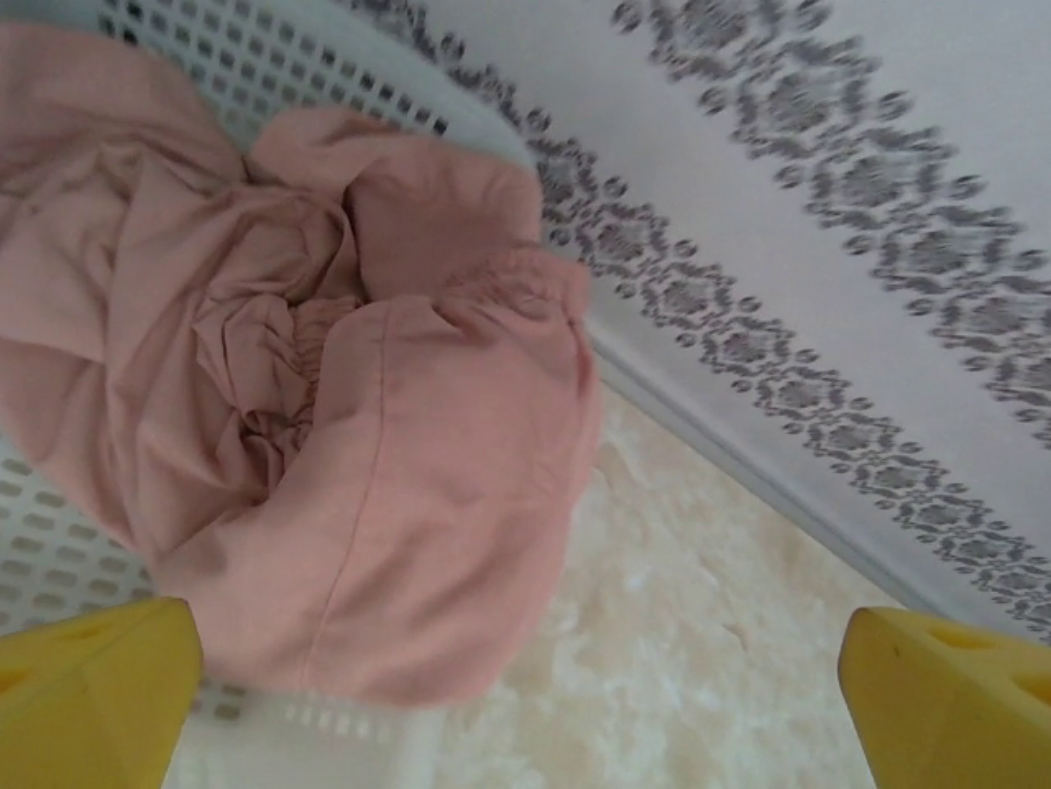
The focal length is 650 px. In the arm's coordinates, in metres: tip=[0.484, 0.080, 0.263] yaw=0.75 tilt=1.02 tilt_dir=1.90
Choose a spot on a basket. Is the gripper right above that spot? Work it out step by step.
Basket: pixel (247, 50)
Spot straight below the gripper: (234, 672)
Gap right in the picture ≈ -0.051 m (measured parallel to the ground, though from here the point appears right of the landing spot)
Gap up in the picture ≈ 0.275 m
Picture right, in the arm's axes = (cos(yaw), sin(yaw)) = (cos(0.75), sin(0.75)) = (0.732, 0.682)
Picture up, in the arm's axes = (-sin(yaw), cos(yaw)) = (-0.682, 0.732)
Move = gap right × picture right + gap up × picture up = -0.051 × (0.732, 0.682) + 0.275 × (-0.682, 0.732) = (-0.225, 0.167) m
New position = tip + move = (0.484, 0.080) + (-0.225, 0.167) = (0.259, 0.247) m
Length of the move = √((-0.225)² + 0.167²) = 0.280 m
Lined up (within 0.02 m)? 0.280 ≥ 0.02, so no
